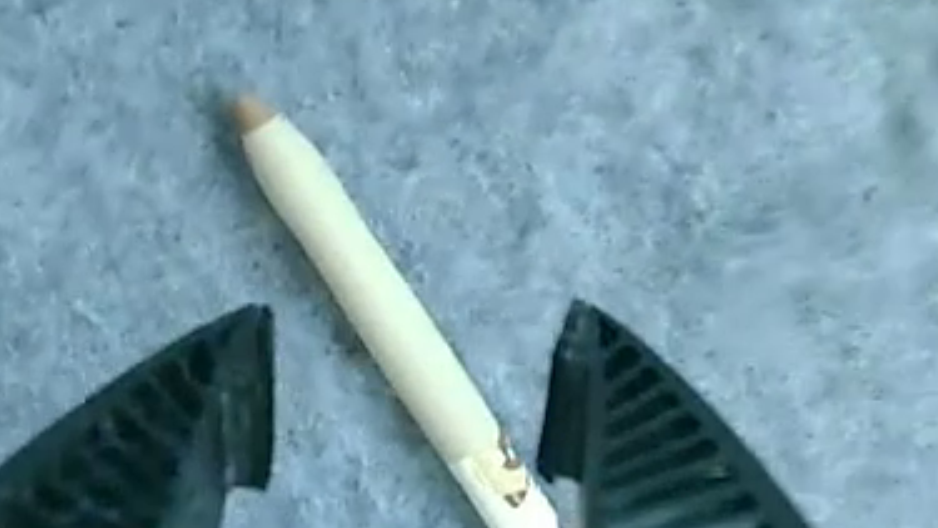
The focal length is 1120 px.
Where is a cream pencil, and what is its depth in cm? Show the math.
Pixel: (376, 284)
Endpoints: (385, 374), (441, 336)
Span in pixels = √((441 - 385)² + (374 - 336)²) = 68 px
Physical span ≈ 1.1 cm
Depth = focal length × physical span / span in pixels = 1120 × 1.1 / 68 = 18.1 cm
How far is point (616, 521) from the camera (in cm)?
9.2
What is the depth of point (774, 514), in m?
0.09
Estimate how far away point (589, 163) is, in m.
0.18
